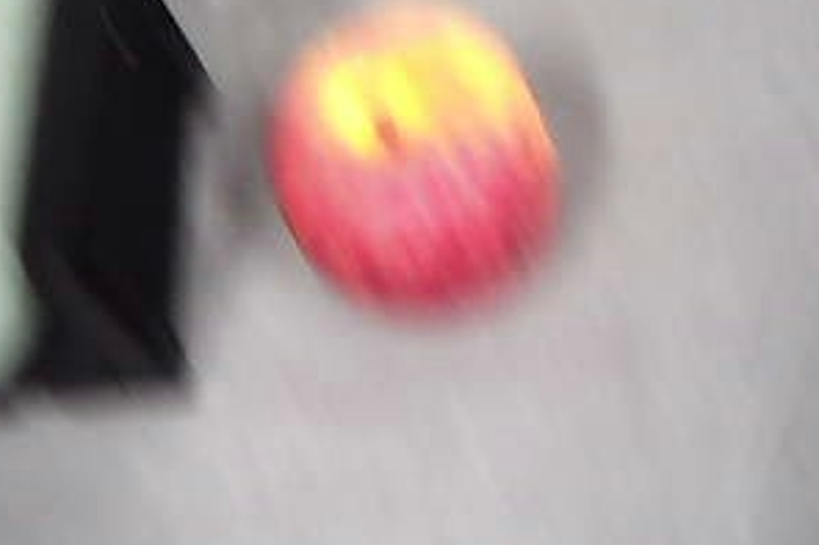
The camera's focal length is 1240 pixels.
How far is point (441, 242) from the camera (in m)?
0.324
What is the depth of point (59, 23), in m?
0.345
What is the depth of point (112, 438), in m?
0.381
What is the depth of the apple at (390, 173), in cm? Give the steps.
Real span: about 7.4 cm
Edges: (285, 221), (537, 107)
Span in the image = sqrt((537 - 285)^2 + (221 - 107)^2) = 277 px
Depth = focal length * real span / span in the image = 1240 * 7.4 / 277 = 33.1 cm
